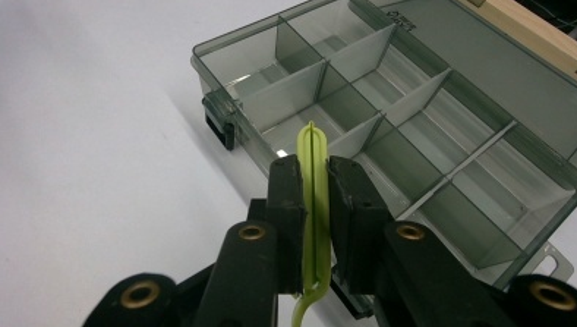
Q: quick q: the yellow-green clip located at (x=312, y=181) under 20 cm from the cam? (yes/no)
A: Yes.
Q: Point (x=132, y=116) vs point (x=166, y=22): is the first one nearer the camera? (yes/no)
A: Yes.
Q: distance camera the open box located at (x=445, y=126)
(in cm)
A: 22.6 cm.
